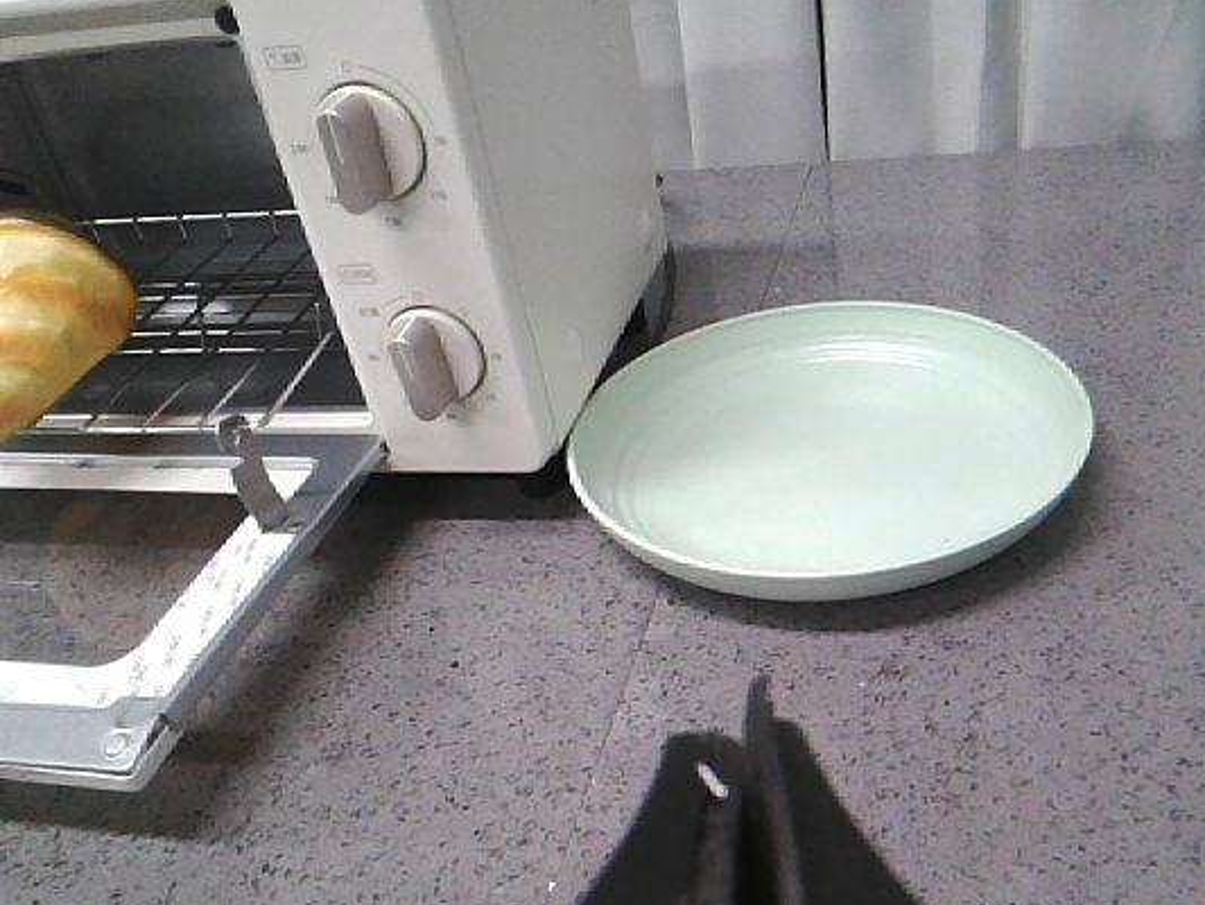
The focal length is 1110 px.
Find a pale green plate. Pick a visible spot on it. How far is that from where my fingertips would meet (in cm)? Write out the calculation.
Where the fingertips would meet: at (745, 815), depth: about 11.7 cm
Pale green plate: at (995, 478), depth: about 41.1 cm
Forward = object depth - fingertip depth = 41.1 - 11.7 = 29.4 cm
Right of the fingertips: about 10.0 cm
Down from the fingertips: about -4.4 cm
Distance = sqrt(forward^2 + right^2 + down^2) = sqrt(29.4^2 + 10.0^2 + (-4.4)^2) = 31.4 cm
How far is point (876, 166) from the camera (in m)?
0.722
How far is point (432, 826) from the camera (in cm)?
31.7
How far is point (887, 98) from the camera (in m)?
0.712
